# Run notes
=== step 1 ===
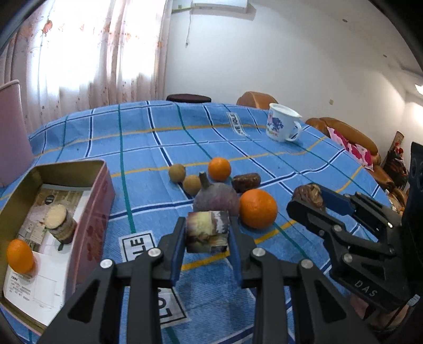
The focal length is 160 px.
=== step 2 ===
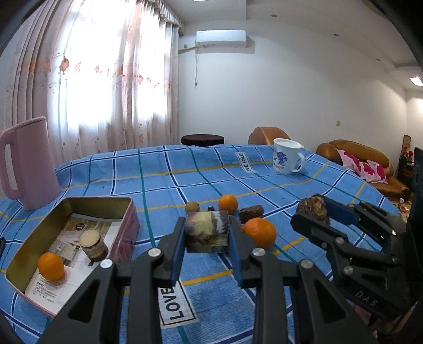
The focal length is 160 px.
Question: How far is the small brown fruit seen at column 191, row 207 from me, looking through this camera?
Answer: around 26.0 cm

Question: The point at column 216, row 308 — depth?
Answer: around 12.0 cm

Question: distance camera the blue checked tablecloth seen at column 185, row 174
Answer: around 42.4 cm

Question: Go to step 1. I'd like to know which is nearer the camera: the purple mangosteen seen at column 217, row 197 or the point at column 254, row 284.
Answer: the point at column 254, row 284

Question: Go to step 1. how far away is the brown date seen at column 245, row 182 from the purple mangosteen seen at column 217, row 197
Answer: around 7.3 cm

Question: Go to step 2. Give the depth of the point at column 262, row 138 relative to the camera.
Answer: around 144.7 cm

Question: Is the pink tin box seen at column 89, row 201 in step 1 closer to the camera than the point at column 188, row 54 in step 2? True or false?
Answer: true

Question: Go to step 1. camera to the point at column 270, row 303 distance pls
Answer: around 4.4 cm

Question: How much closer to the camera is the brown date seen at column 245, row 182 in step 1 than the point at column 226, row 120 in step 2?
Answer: 223.5 cm

